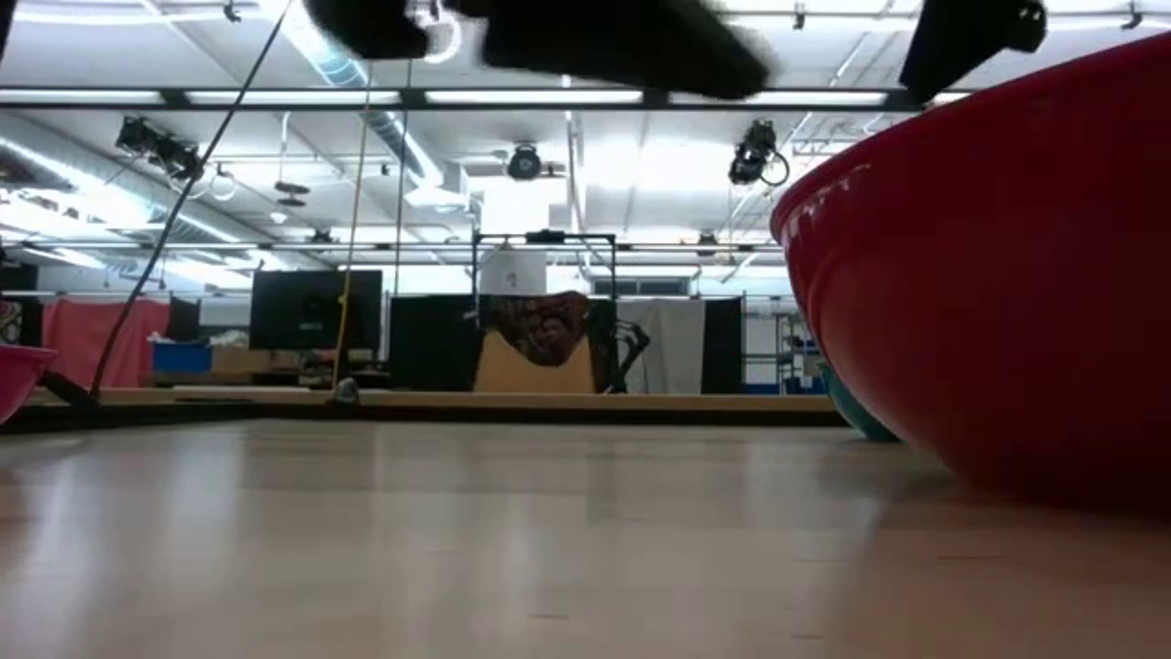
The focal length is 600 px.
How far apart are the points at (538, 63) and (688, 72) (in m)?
0.046
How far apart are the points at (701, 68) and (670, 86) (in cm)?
1.0
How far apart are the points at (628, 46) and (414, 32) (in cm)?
6.1
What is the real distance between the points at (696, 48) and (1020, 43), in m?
0.396
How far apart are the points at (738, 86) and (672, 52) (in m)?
0.022
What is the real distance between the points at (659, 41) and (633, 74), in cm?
1.2
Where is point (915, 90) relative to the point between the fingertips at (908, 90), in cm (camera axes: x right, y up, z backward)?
1.0, 0.4, -1.0
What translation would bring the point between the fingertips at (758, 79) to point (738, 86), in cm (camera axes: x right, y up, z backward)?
-1.0, -0.8, 1.4
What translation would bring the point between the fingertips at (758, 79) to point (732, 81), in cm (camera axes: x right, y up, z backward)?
-1.2, -0.7, 1.5
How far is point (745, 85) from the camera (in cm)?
17.7
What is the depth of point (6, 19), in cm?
37.0
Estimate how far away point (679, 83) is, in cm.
18.0
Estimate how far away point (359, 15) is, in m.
0.139
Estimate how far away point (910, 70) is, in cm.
37.2
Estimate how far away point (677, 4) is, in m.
0.169
